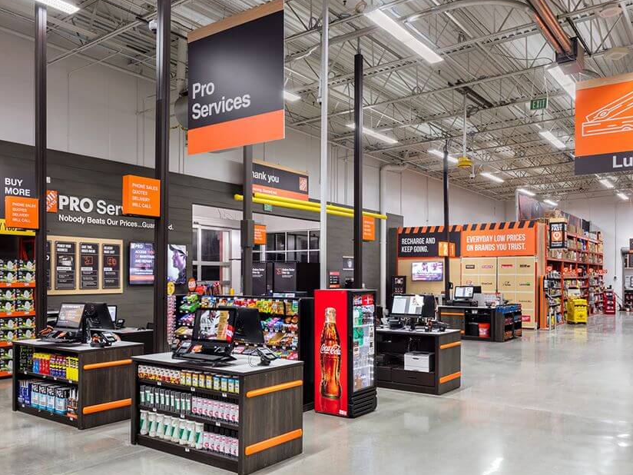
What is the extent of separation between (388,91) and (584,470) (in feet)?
35.8

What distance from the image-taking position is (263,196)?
14.3 m

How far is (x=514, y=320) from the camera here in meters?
14.6

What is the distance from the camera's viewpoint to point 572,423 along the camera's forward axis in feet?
20.6

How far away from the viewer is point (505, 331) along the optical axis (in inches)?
559

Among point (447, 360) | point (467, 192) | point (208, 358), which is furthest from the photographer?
point (467, 192)

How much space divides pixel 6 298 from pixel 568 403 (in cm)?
809

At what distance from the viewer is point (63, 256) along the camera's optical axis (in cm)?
1000

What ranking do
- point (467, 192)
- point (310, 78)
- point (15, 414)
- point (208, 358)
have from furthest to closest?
point (467, 192) → point (310, 78) → point (15, 414) → point (208, 358)

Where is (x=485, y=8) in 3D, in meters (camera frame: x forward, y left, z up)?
(10.00, -3.00, 4.07)

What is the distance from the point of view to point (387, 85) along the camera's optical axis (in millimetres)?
13859

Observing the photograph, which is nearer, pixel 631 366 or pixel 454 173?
pixel 631 366

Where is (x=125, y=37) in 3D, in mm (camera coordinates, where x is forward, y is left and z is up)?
(10536, 3641, 3818)

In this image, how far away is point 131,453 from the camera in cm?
499

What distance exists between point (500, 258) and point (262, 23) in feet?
46.6

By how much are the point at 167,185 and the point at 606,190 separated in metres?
27.6

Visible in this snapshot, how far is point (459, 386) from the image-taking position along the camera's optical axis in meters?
8.30

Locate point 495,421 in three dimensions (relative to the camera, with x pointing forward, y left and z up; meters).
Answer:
(6.35, -1.98, -2.04)

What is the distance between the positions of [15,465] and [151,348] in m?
3.11

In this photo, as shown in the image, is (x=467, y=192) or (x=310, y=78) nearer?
(x=310, y=78)

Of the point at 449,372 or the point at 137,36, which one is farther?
the point at 137,36

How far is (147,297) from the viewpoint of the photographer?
11601mm

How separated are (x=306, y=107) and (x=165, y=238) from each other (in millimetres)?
10233
